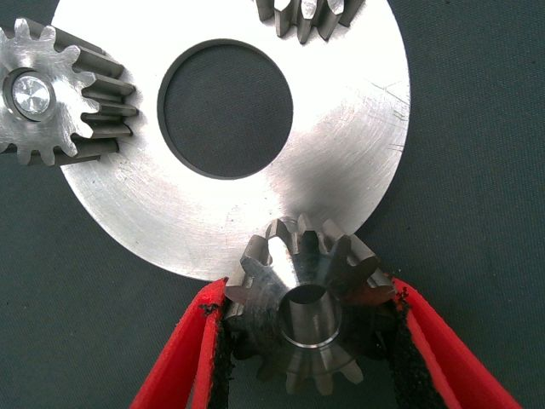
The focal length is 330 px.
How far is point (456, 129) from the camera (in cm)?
13.0
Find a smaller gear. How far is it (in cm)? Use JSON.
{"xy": [63, 108], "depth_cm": 9.6}
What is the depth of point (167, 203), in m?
0.129
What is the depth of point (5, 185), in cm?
13.6
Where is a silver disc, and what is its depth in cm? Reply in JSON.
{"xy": [190, 221], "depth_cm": 13.1}
